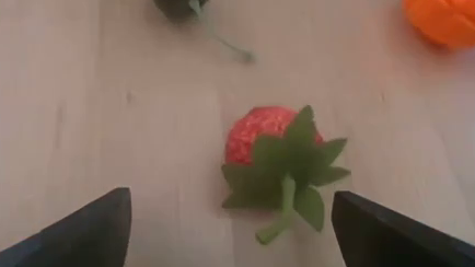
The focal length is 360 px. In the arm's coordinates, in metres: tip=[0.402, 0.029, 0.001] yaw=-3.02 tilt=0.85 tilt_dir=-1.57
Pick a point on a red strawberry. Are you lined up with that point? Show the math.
Red strawberry: at (274, 145)
Where the gripper would land if lowered vertically: (229, 220)
Offset right in the image ≈ 0.007 m
Offset up in the image ≈ 0.011 m
Image right, in the arm's axes = (cos(yaw), sin(yaw)) = (cos(-3.02), sin(-3.02)) = (-0.993, -0.121)
Image up, in the arm's axes = (-sin(yaw), cos(yaw)) = (0.121, -0.993)
Move = offset right × image right + offset up × image up = 0.007 × (-0.993, -0.121) + 0.011 × (0.121, -0.993) = (-0.006, -0.012) m
Target = tip + move = (0.402, 0.029) + (-0.006, -0.012) = (0.396, 0.017) m
Length of the move = √((-0.006)² + (-0.012)²) = 0.013 m
Lined up (within 0.02 m)? 0.013 < 0.02, so yes
